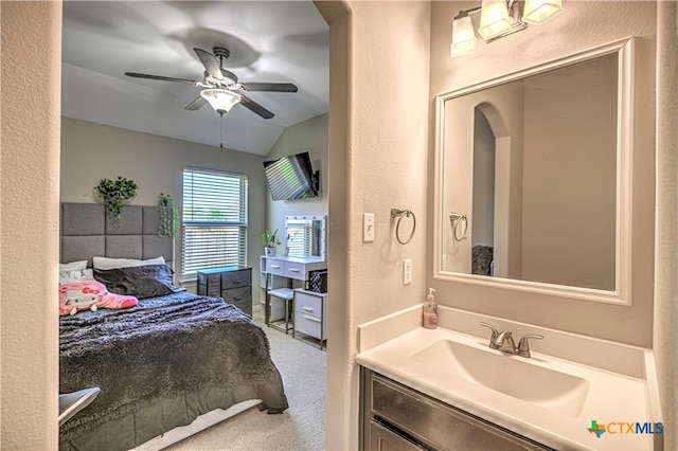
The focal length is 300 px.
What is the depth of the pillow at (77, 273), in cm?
303.2
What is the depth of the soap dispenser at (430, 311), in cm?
156.7
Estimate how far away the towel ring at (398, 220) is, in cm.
144.3
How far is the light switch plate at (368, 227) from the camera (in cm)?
128.6
